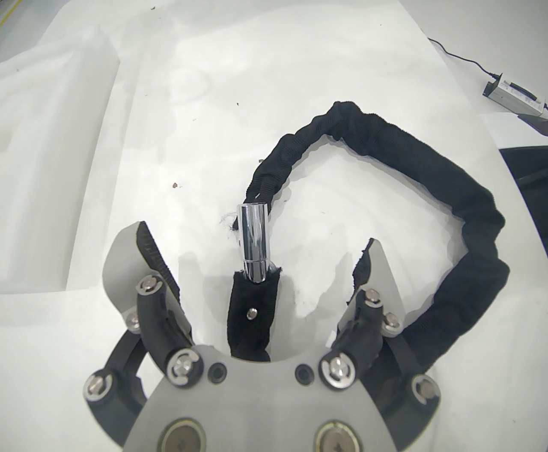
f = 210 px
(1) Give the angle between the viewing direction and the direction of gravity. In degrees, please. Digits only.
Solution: 20
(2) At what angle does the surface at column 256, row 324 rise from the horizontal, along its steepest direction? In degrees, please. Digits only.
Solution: 13
